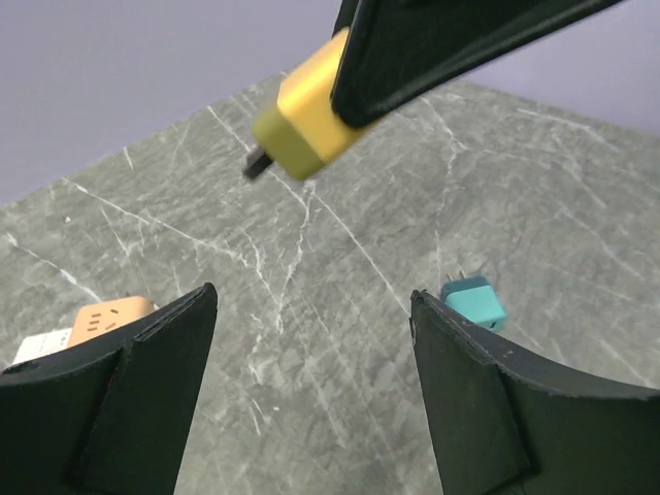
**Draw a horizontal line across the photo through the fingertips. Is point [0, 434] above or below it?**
below

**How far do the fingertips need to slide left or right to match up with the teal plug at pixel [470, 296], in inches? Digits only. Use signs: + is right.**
5.0

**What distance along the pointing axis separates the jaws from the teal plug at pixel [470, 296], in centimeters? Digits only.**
10.9

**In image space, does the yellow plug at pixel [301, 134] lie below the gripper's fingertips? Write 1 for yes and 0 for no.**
0

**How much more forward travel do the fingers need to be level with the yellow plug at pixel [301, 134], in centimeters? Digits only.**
2.5

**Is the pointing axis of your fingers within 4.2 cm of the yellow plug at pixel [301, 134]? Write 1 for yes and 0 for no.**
0

